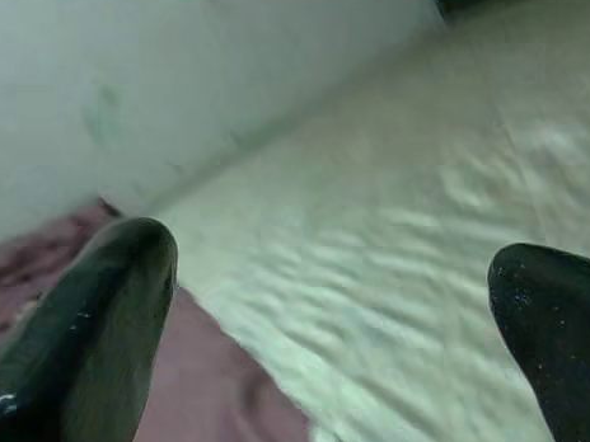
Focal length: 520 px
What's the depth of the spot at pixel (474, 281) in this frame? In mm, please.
463 mm
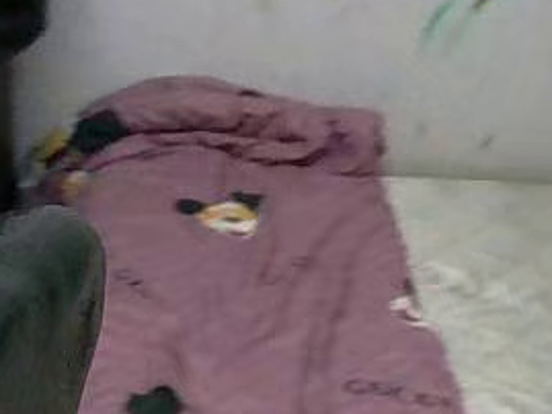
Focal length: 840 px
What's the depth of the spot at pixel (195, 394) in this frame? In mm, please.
781 mm
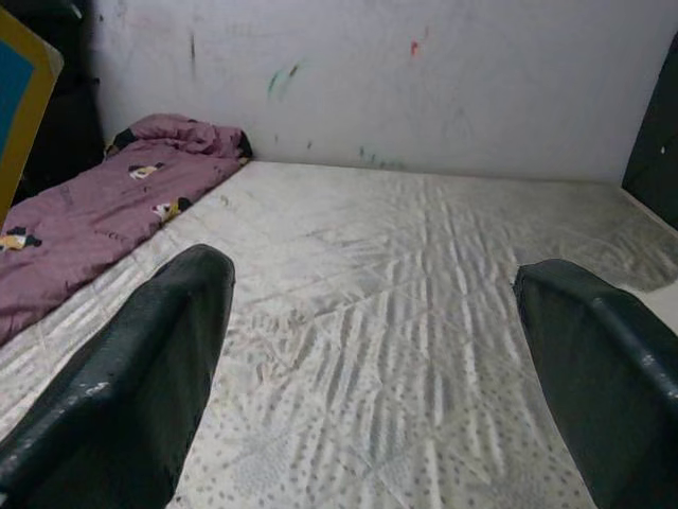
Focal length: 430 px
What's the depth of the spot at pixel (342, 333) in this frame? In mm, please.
737 mm
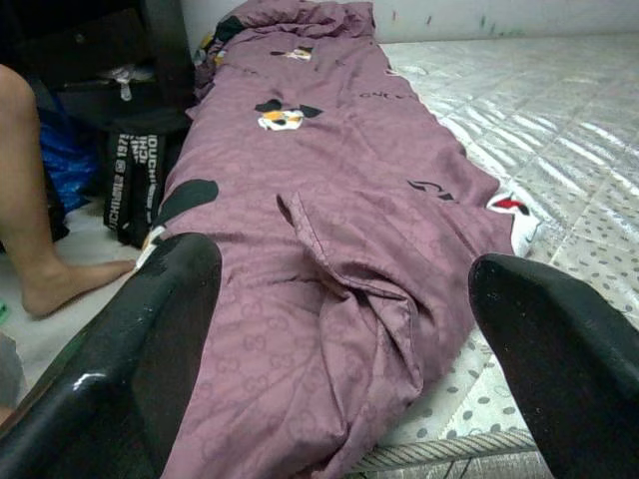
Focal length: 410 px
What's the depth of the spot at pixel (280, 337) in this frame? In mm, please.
281 mm
